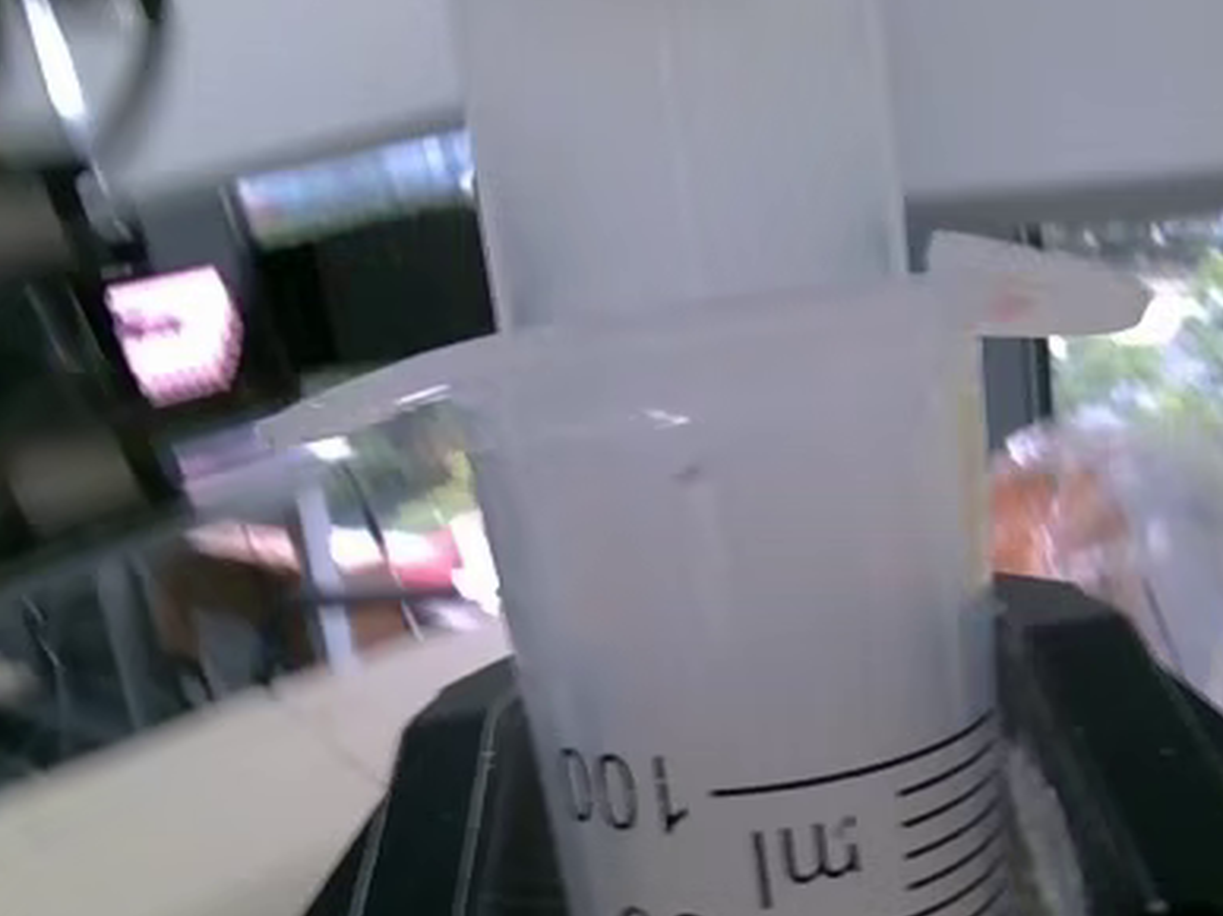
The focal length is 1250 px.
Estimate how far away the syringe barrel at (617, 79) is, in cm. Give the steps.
True span ≈ 2.7 cm
Endpoints: (466, 99), (882, 45)
Span in pixels = √((882 - 466)² + (99 - 45)²) = 419 px
Depth = focal length × true span / span in pixels = 1250 × 2.7 / 419 = 8.1 cm
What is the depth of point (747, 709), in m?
0.08
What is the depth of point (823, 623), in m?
0.08
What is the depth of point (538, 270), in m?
0.08
